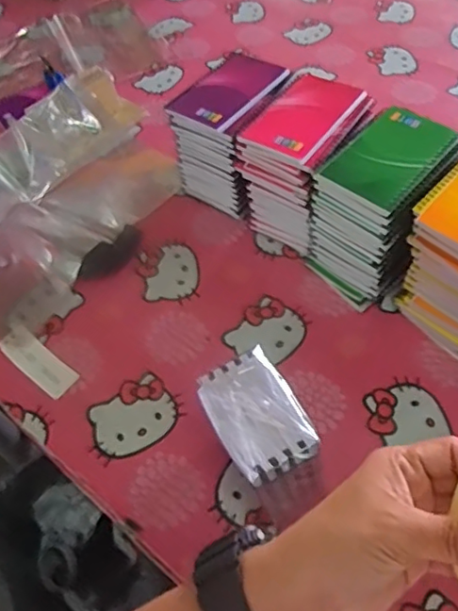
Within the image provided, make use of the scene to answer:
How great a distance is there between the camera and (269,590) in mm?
292

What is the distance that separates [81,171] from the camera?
0.80 meters

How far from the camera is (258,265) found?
2.187 feet

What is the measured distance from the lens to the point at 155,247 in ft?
2.31

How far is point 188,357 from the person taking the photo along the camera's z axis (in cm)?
62.4

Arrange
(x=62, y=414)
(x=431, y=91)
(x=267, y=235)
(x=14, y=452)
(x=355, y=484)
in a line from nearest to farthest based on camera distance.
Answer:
(x=355, y=484) < (x=62, y=414) < (x=267, y=235) < (x=431, y=91) < (x=14, y=452)

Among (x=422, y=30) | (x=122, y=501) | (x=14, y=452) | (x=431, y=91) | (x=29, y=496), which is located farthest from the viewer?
(x=14, y=452)

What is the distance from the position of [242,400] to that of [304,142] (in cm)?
26.7

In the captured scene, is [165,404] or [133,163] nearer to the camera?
[165,404]

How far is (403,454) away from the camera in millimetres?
309

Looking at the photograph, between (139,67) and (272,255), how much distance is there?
0.50 meters

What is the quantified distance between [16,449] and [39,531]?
17.3 cm

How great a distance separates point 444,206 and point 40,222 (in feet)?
1.74

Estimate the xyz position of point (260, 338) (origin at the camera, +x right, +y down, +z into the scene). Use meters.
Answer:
(0.035, 0.033, 0.615)

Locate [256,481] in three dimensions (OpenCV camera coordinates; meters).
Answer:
(0.020, 0.116, 0.406)

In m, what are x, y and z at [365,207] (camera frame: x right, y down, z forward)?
(0.124, -0.088, 0.499)

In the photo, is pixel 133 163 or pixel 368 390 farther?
pixel 133 163

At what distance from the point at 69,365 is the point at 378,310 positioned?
334 millimetres

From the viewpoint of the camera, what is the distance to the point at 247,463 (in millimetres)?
411

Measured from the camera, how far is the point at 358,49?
2.882 feet

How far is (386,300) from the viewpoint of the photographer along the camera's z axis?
60.5 centimetres

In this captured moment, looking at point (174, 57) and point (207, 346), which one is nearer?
point (207, 346)

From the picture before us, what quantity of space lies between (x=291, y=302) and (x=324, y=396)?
0.374ft
